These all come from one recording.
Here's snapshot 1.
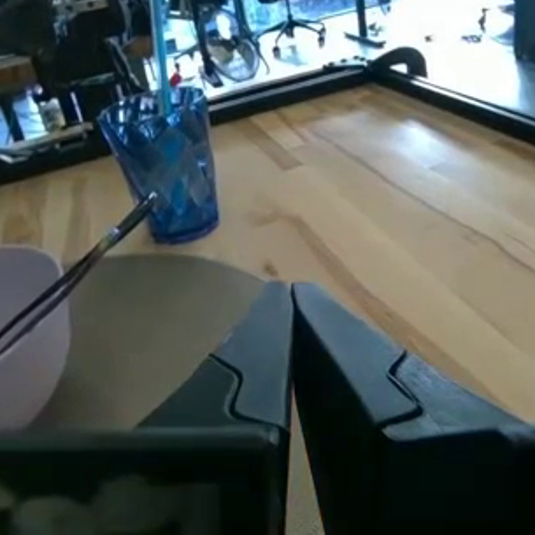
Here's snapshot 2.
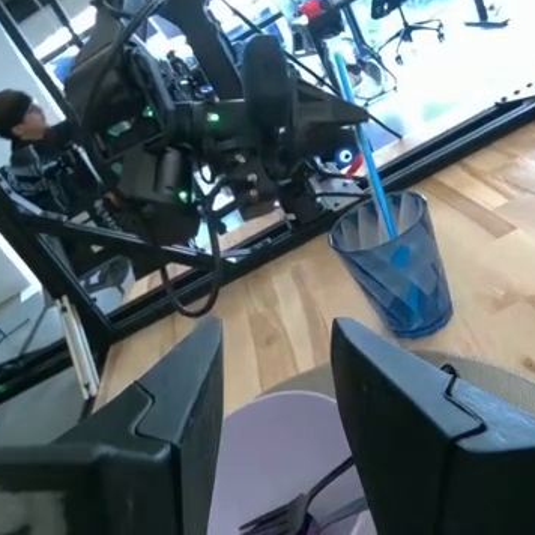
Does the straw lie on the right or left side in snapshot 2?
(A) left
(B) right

B

